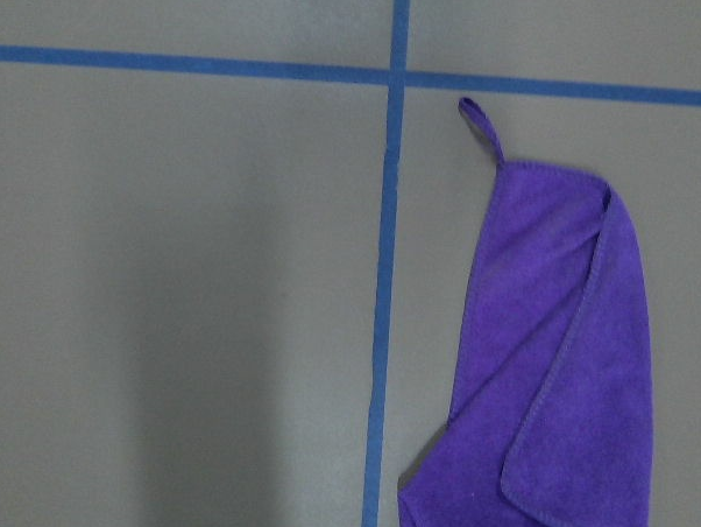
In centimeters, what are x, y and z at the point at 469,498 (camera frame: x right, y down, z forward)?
(7.6, 14.9, 34.1)

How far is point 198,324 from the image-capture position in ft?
1.135

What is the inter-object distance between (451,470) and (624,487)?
0.369ft

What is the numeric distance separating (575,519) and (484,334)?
0.131 m

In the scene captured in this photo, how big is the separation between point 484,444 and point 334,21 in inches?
11.33

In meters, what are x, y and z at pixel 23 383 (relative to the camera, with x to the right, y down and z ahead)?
(-0.209, 0.076, 0.344)

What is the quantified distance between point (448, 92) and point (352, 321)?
0.527 ft

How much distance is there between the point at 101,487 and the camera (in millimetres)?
344

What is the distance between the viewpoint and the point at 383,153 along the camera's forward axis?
0.349m

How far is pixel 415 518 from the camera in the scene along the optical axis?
1.117ft

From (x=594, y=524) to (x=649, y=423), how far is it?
0.073 meters

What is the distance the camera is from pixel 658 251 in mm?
352

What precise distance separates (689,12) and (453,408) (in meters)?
0.303

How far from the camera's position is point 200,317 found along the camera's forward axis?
34.6 cm

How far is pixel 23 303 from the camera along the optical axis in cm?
34.4

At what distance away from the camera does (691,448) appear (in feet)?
1.155

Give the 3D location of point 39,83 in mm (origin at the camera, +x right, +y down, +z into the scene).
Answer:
(-200, -115, 346)

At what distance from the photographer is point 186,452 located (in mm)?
345
